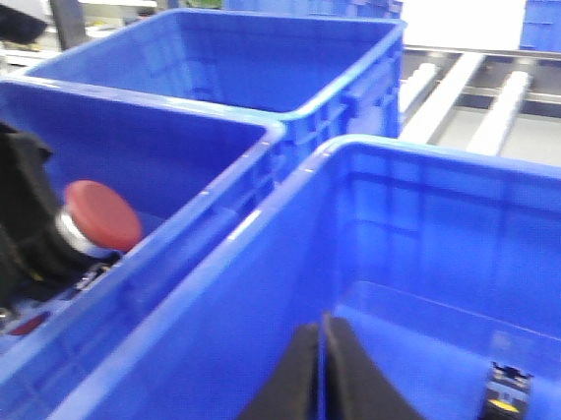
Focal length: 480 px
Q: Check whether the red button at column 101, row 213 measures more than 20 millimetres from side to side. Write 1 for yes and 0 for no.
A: 1
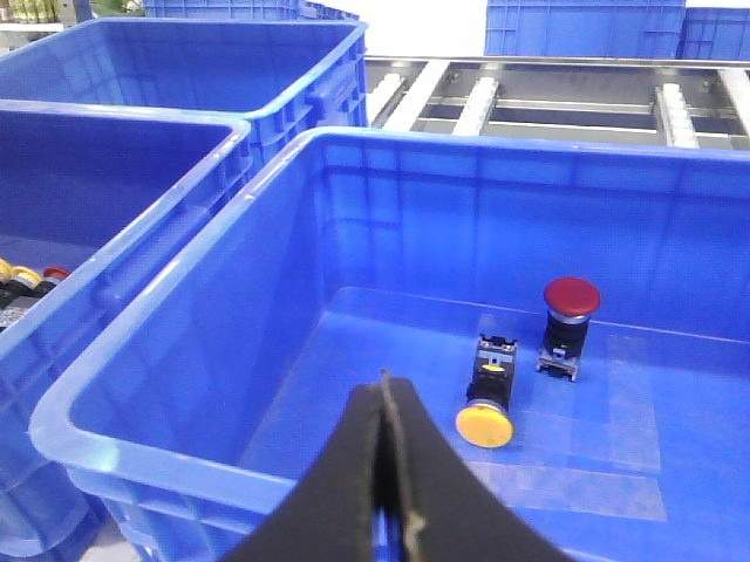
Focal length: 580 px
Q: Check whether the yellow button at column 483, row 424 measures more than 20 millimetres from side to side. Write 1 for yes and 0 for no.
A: 1
